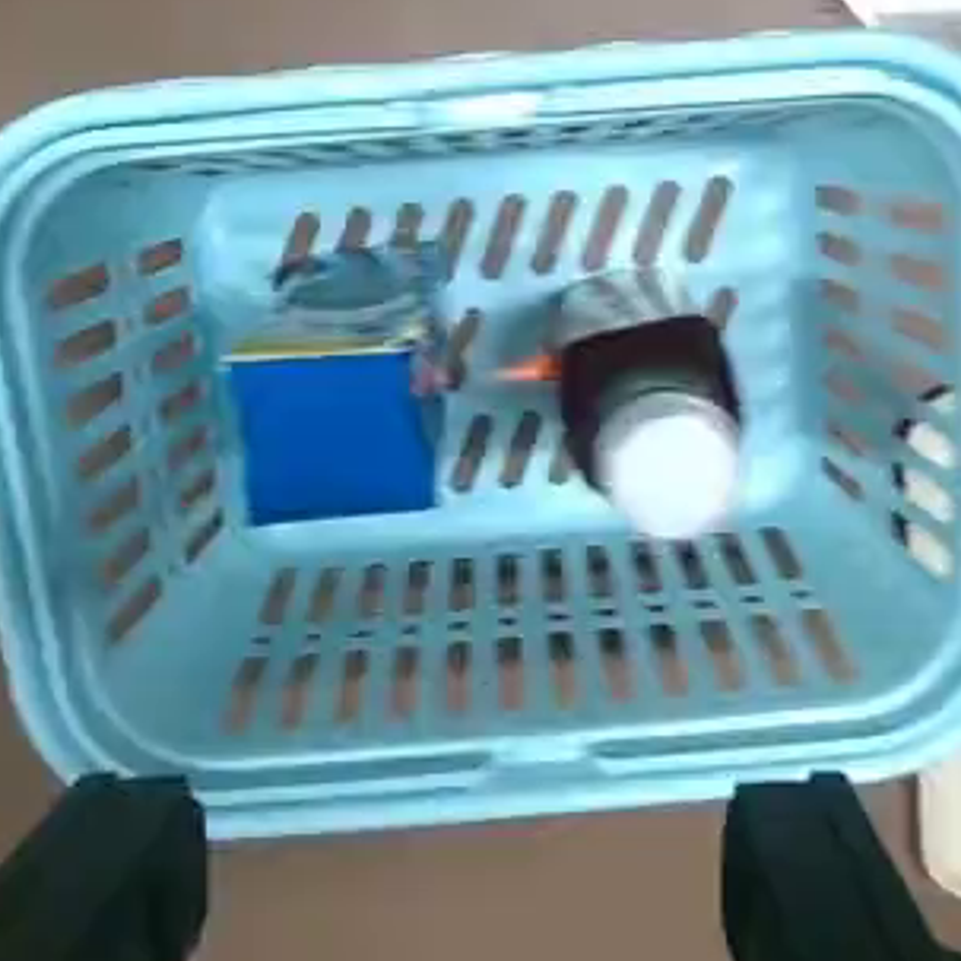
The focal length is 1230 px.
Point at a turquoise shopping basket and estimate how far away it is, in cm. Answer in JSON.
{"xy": [483, 658], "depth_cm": 45.0}
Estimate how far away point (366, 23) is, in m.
0.50
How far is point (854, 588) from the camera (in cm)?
46.3
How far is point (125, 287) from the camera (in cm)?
43.6
